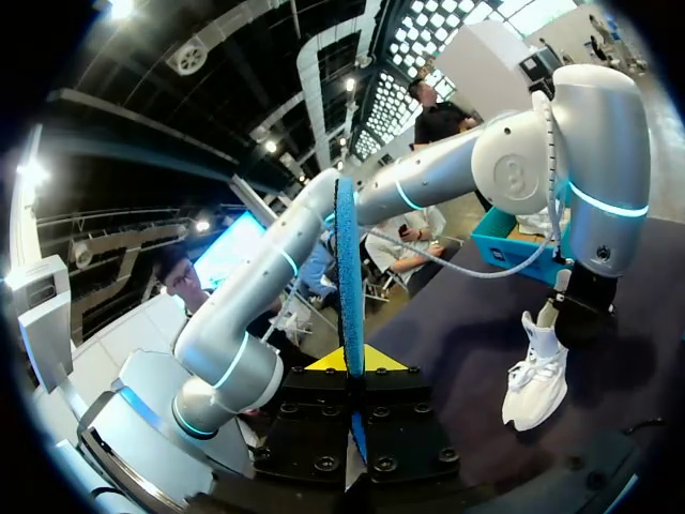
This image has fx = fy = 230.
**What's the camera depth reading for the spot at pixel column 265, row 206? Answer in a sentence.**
From where the picture was taken, the spot at pixel column 265, row 206 is about 6.06 m away.

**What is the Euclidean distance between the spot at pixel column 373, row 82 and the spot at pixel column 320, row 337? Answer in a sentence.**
In the real scene, the spot at pixel column 373, row 82 and the spot at pixel column 320, row 337 are separated by 7.17 m, point to point.

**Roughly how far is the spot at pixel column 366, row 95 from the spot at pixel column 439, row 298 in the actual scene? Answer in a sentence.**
Between the spot at pixel column 366, row 95 and the spot at pixel column 439, row 298, the distance is 7.39 m.

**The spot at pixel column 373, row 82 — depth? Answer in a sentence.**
The camera depth at the spot at pixel column 373, row 82 is 5.36 m.

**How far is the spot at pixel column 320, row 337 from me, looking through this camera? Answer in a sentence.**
The spot at pixel column 320, row 337 has a depth from the camera of 3.62 m.

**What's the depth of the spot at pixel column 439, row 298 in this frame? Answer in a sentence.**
The range from the camera to the spot at pixel column 439, row 298 is 0.83 m.

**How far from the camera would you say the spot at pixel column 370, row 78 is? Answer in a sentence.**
By my estimate, the spot at pixel column 370, row 78 is 5.26 m from the camera.

